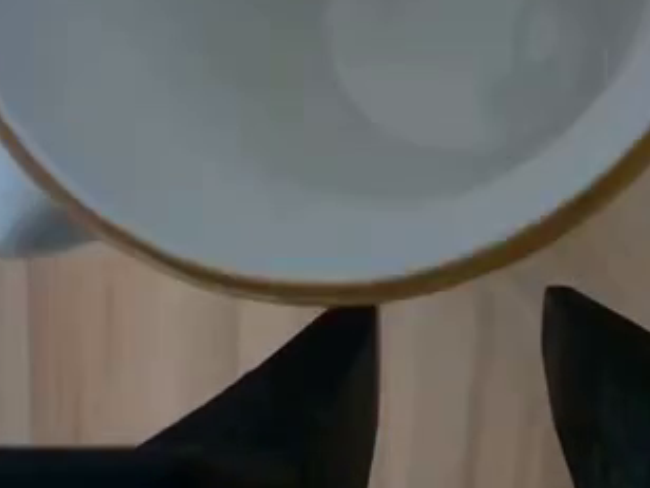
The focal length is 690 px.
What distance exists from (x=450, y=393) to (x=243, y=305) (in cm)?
7.8

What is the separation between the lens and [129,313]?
10.36 inches

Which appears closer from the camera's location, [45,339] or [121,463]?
[121,463]

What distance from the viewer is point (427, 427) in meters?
0.233

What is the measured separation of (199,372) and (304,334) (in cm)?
17.9

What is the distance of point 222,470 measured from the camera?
43mm

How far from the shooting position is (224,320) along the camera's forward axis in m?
0.252

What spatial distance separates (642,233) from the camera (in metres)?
0.159

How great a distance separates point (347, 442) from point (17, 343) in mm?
235

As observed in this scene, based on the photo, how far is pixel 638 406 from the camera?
2.72 inches

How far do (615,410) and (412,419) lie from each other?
16.4 centimetres

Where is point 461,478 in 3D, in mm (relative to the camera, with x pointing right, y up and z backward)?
(46, -79, -232)

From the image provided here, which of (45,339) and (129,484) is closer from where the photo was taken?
(129,484)

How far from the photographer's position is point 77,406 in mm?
277

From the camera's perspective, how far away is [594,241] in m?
0.164

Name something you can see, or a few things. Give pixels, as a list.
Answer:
- white mug (361, 30)

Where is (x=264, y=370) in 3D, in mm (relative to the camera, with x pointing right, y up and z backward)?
(-6, -14, -78)
